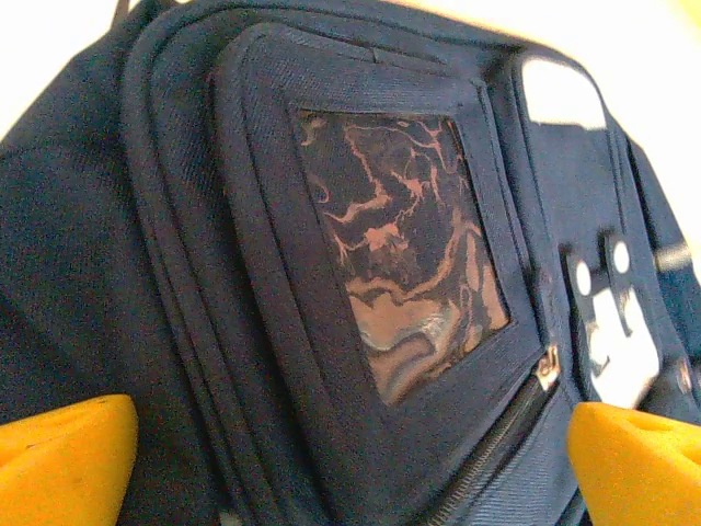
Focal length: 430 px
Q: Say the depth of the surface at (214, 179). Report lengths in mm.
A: 97 millimeters.
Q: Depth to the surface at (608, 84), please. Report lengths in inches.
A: 10.5 inches.
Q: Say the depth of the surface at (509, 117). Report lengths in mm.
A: 182 millimeters.
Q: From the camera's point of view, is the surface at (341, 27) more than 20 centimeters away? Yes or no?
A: No.
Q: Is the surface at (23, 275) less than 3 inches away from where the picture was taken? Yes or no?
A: No.
